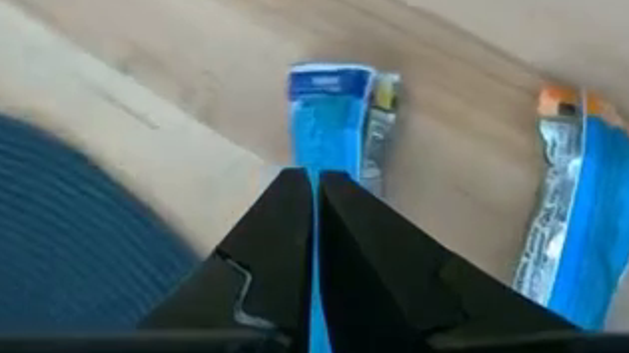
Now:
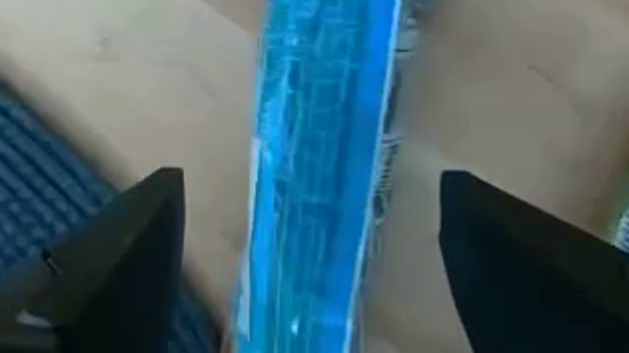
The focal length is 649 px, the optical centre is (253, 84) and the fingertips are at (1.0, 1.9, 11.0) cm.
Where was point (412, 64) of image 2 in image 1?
[379, 188]
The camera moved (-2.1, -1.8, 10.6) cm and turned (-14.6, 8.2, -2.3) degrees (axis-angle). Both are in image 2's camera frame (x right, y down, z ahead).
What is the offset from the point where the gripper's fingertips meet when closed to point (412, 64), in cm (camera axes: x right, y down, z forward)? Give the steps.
Same point in image 1: (379, 188)
Lens distortion: small
Corrected for the turn = (379, 188) rotated by (14.6, -8.2, 2.3) degrees = (283, 24)
Disparity in x = 283 - 412 = -129 px
Pixels from centre = 283 - 253 = 30 px
Depth = (focal length * move right - pixels from centre * move ahead) / disparity = (649 * (-2.1) - 30 * 10.6) / (-129) = (-1362.9 - 318) / (-129) = -1680.9 / (-129) = 13.0 cm
Right of the camera = (x - centre x) * depth / focal length = (412 - 253) * 13.0 / 649 = 3.2 cm
Down from the camera = (y - centre y) * depth / focal length = (64 - 84) * 13.0 / 649 = -0.4 cm
Offset = (right, down, depth) - fingertips = (3.2, -0.4, 13.0) - (1.0, 1.9, 11.0) = (2.2, -2.3, 2.0) cm
Between the fingers? no
